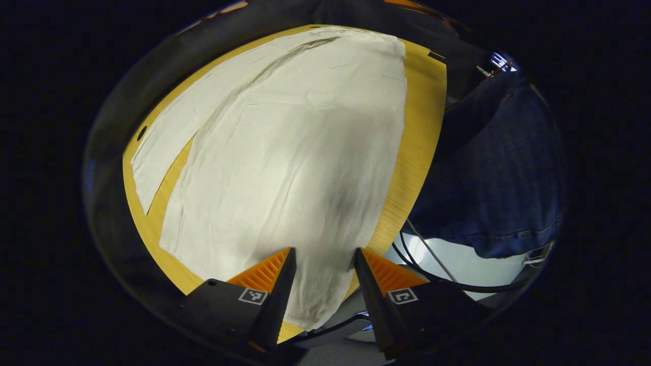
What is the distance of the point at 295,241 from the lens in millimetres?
131

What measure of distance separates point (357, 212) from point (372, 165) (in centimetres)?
5.2

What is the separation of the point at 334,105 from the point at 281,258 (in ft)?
0.626

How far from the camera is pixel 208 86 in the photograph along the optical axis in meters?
0.205

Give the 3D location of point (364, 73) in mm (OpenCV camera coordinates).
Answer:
(64, -207, 198)

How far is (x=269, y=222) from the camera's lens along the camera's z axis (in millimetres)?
137

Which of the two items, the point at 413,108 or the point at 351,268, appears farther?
the point at 413,108

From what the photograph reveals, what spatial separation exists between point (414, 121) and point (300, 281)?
0.236 metres

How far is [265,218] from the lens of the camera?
13.8 centimetres

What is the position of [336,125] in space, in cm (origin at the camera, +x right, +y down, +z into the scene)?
(1.2, -7.4, 16.3)

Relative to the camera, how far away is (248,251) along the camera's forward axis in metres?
0.129

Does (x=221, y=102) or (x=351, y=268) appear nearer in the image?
(x=351, y=268)

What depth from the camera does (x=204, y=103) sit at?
0.189 m

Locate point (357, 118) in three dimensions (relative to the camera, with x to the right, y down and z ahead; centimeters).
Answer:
(3.7, -8.7, 16.6)

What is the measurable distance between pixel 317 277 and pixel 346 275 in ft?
0.085

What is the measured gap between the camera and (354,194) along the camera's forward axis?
5.58 inches

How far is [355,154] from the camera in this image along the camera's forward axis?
0.501 feet

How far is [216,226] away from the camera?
0.446ft

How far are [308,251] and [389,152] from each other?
0.133 m

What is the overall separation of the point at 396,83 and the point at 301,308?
1.178 feet
